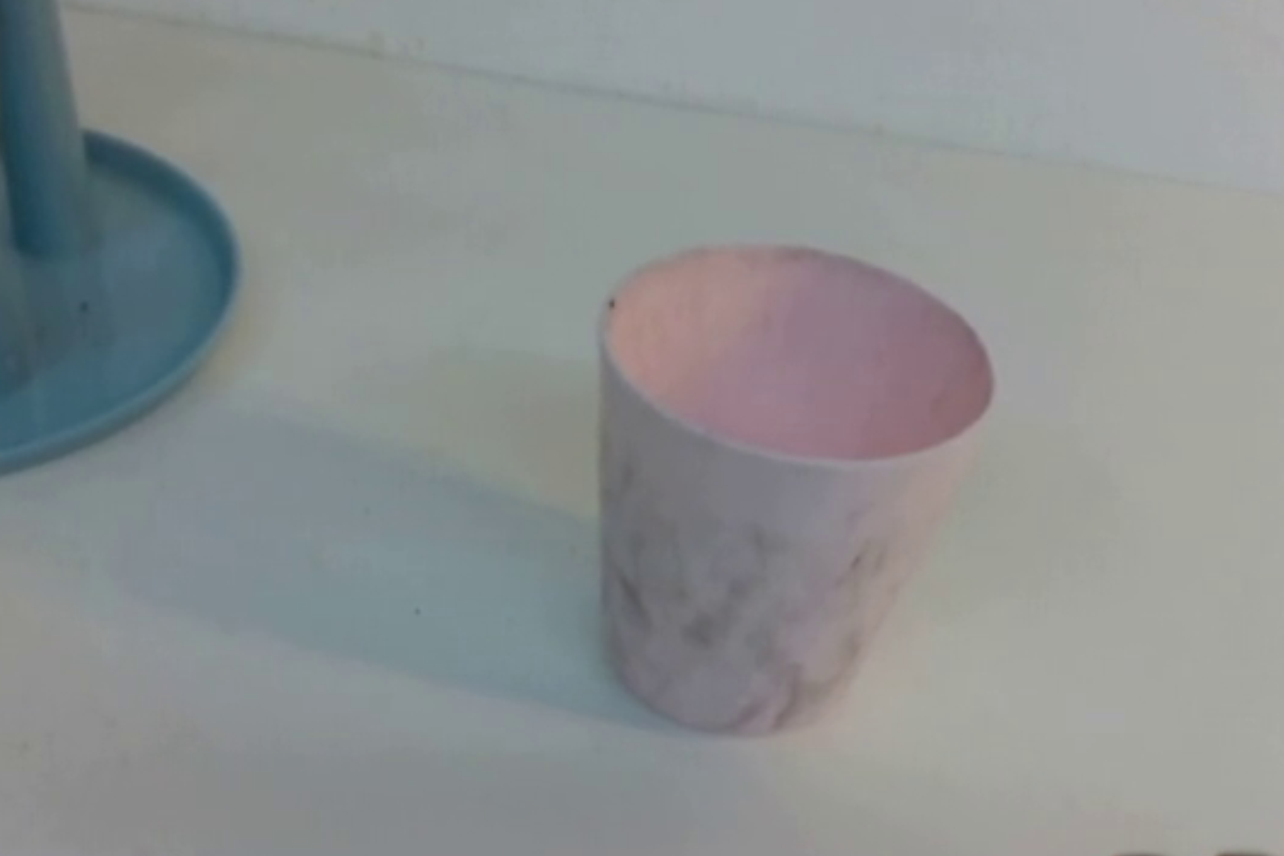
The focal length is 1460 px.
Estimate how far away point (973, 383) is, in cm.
30.6
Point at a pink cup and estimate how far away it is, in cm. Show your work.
Position in the image: (796, 400)
Edge pixels: (797, 250), (797, 724)
Span in pixels = 724 − 250 = 474 px
Actual span ≈ 10.8 cm
Depth = focal length × actual span / span in pixels = 1460 × 10.8 / 474 = 33.3 cm
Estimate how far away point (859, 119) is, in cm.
58.6
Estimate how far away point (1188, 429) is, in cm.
46.5
